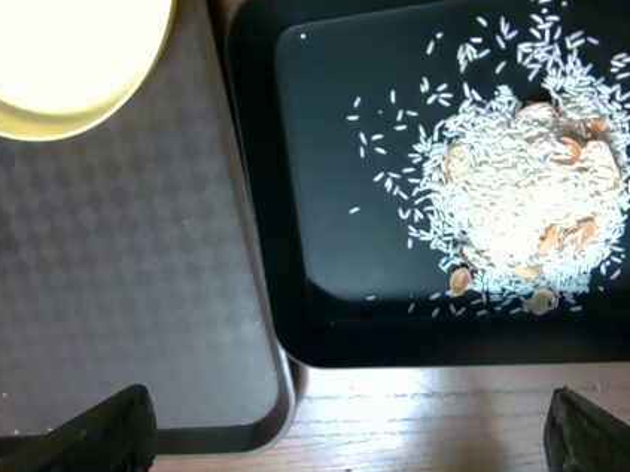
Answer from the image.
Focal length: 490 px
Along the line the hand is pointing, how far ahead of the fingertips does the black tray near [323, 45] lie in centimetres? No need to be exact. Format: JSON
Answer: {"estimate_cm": 20}
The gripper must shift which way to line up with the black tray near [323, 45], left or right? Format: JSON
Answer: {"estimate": "left"}
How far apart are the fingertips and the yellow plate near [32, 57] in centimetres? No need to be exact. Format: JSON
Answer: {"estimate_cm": 30}
